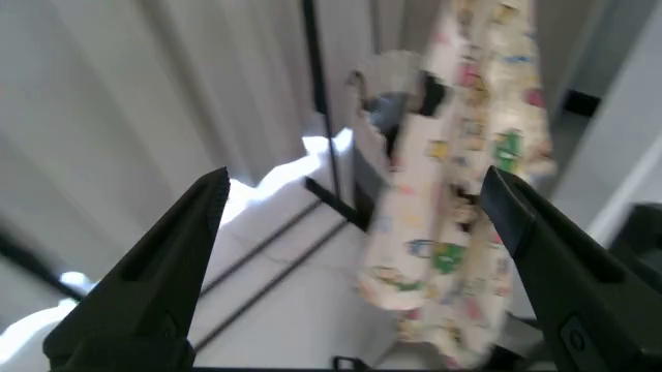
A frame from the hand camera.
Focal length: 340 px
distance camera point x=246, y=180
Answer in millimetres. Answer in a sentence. The camera sees point x=246, y=180 at a depth of 1288 millimetres.
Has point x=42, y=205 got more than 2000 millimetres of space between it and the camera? No.
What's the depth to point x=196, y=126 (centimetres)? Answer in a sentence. In this image, the depth of point x=196, y=126 is roughly 105.5 centimetres.
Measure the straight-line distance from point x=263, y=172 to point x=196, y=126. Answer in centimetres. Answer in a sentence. The straight-line distance between point x=263, y=172 and point x=196, y=126 is 33.2 centimetres.
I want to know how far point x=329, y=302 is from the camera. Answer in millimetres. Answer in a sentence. Looking through the camera, point x=329, y=302 is about 1013 millimetres away.
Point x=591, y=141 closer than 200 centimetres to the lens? Yes.
